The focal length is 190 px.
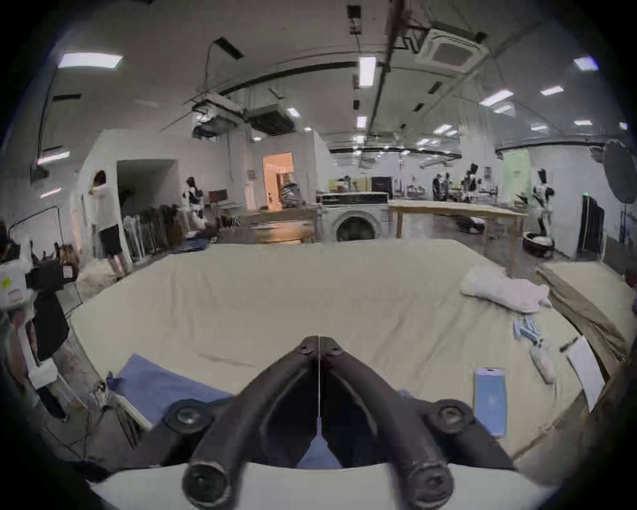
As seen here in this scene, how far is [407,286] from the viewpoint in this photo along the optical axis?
0.588 meters

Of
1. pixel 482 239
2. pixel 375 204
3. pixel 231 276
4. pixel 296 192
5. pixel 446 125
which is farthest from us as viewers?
pixel 446 125

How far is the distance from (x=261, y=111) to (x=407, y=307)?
6028 mm

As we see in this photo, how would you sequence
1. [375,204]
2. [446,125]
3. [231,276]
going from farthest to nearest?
[446,125] → [375,204] → [231,276]

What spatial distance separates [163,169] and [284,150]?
4.155 m

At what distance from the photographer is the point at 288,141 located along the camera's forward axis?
590.0 centimetres

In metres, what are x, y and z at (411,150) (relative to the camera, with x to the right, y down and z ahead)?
(3.951, -4.412, 6.573)

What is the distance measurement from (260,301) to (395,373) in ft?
1.444

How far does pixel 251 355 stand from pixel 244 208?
6488 mm

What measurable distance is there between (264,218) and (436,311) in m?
1.739

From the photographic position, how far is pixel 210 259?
992mm

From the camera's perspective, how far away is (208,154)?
4.952 m

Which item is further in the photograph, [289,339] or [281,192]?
[281,192]

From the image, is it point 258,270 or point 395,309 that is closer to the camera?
point 395,309

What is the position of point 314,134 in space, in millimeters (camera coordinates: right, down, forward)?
(-134, -4275, 5825)

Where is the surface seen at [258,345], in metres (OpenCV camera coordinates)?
(-0.143, 0.215, 0.401)

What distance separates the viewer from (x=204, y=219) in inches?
144.56

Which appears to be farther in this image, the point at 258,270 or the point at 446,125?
the point at 446,125

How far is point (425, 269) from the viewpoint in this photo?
68.6cm

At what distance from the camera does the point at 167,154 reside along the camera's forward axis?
3440 millimetres

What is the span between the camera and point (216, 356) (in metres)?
0.359

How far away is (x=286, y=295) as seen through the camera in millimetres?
607

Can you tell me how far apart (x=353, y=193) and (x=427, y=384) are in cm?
152.4
